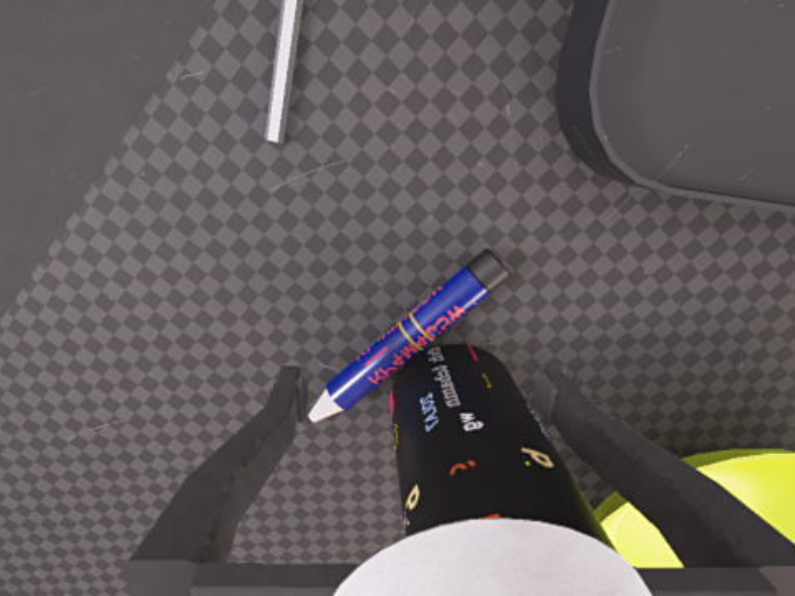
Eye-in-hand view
To grab the bowl at [792, 502], do I steer left or right? Answer: right
To grab the driver bit at [284, 68], do I steer left or right? Answer: left
To grab the can at [477, 447], do I steer left or right? Answer: right
To grab the spot at [756, 492], do I steer left or right? Answer: right
To grab the spot at [62, 588], do I steer left or right? Answer: left
To grab the spot at [784, 303], do I steer left or right? Answer: right
What advance is still needed to bring the fingertips level with the driver bit at [284, 68]? Answer: 4.8 cm
